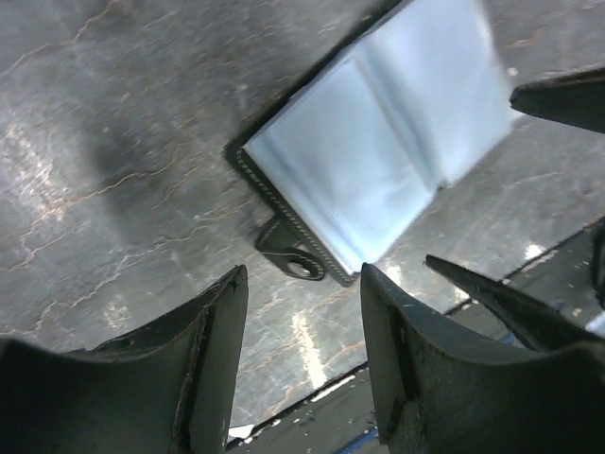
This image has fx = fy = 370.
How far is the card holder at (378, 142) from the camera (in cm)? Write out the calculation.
Actual span ≈ 16.4 cm
Opposite edges: (256, 246), (489, 34)
Span in the image = √((489 − 256)² + (246 − 34)²) = 315 px
Distance = focal length × actual span / span in the image = 370 × 16.4 / 315 = 19.3 cm
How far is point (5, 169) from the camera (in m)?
0.13
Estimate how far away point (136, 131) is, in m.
0.15
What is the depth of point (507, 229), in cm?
27.3
